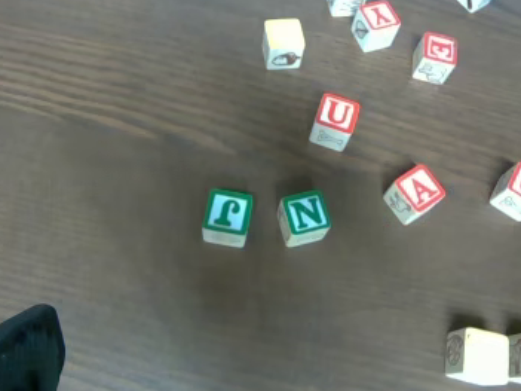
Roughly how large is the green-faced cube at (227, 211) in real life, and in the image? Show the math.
Physical size ~ 3.8 cm
Endpoints: (222, 245), (231, 192)
Size in the image = sqrt((231 - 222)**2 + (245 - 192)**2) = 54 px
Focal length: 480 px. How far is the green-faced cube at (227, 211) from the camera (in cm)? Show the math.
Depth = focal length * physical size / size in the image = 480 * 3.8 / 54 = 33.8 cm
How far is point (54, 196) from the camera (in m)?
0.348
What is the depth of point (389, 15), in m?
0.427
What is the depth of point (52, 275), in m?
0.324
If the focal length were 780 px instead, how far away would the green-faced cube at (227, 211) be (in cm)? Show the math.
Depth = focal length * physical size / size in the image = 780 * 3.8 / 54 = 54.9 cm
